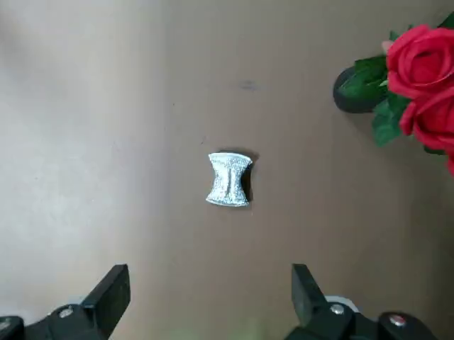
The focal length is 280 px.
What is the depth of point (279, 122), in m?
0.59
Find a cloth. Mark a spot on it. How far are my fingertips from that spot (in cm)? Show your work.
Where the fingertips would meet: at (212, 267), depth ≈ 15.6 cm
Cloth: at (229, 179), depth ≈ 58.6 cm
Ahead = object depth − fingertip depth = 58.6 − 15.6 = 43.0 cm
Right of the fingertips ≈ 1.2 cm
Down from the fingertips ≈ -3.7 cm
Distance = √(ahead² + right² + down²) = √(43.0² + 1.2² + (-3.7)²) = 43.2 cm
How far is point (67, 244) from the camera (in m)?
0.64
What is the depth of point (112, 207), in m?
0.62
